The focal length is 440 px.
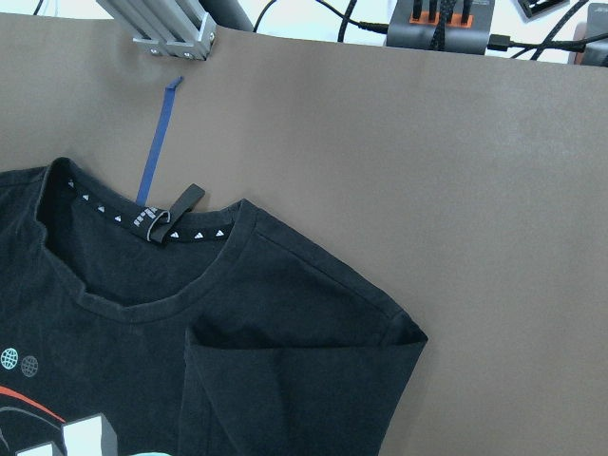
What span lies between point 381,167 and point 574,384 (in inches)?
7.71

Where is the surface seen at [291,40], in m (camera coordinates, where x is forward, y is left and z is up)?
(0.369, 0.012, 0.156)

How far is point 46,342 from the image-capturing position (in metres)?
0.373

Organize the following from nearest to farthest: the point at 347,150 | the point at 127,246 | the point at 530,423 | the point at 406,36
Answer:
the point at 530,423, the point at 347,150, the point at 127,246, the point at 406,36

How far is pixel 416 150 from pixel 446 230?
6.5 centimetres

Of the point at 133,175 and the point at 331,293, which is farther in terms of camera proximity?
the point at 133,175

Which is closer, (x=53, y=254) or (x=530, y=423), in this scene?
(x=530, y=423)

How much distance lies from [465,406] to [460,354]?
0.034 metres

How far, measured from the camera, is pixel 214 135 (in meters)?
0.373

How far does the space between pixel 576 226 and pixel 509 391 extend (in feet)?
0.398

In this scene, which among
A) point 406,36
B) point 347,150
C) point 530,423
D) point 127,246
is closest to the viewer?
point 530,423

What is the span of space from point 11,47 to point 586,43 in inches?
21.30

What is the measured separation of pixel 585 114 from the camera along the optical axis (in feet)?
1.018

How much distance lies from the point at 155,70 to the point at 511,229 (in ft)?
1.070

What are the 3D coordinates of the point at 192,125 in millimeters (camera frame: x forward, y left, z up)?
(379, 97, 87)

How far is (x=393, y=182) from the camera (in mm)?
333

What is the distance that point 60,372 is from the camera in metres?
0.366

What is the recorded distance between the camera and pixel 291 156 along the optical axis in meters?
0.355

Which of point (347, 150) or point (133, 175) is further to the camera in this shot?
point (133, 175)

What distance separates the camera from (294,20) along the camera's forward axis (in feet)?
1.476

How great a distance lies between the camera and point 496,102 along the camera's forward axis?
1.068ft

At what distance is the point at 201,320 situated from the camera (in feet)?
1.133

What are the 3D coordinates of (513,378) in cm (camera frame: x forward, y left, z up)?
(29.4, -14.0, -10.2)
